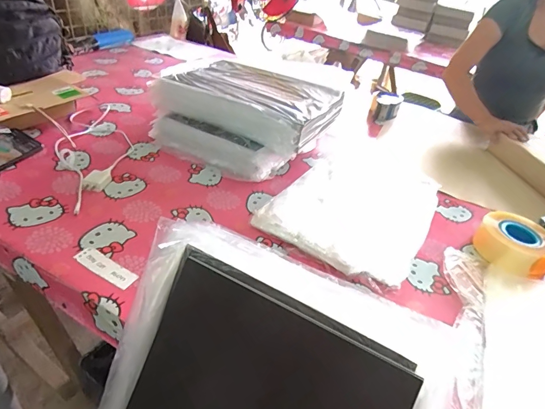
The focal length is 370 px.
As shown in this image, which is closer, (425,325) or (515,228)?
(425,325)

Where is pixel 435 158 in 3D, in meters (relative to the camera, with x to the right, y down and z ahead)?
(0.479, -0.135, 1.081)

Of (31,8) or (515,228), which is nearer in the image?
(515,228)

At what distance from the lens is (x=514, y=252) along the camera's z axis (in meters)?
0.653

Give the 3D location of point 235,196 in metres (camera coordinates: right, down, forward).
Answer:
(-0.075, -0.016, 0.741)

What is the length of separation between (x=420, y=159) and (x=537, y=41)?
1.819 feet

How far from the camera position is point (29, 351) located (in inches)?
42.47

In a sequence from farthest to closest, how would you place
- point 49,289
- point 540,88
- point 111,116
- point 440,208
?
point 540,88 → point 111,116 → point 440,208 → point 49,289

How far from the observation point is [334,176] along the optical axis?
79.3 cm

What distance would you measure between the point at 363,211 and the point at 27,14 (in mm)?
877

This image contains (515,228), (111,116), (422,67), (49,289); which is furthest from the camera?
(422,67)

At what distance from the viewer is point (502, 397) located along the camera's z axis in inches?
18.43

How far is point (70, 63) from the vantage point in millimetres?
996

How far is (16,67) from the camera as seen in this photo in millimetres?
819

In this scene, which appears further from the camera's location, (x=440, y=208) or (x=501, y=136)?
(x=501, y=136)

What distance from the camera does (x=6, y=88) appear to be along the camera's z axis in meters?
0.793

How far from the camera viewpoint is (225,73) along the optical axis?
938 mm

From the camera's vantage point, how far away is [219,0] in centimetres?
205.1

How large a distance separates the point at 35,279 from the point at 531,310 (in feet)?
2.598

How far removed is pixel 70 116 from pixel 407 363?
931mm

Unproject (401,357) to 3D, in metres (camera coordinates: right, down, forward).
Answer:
(0.114, 0.136, 0.327)

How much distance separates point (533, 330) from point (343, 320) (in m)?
0.399

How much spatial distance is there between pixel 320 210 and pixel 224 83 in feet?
1.376
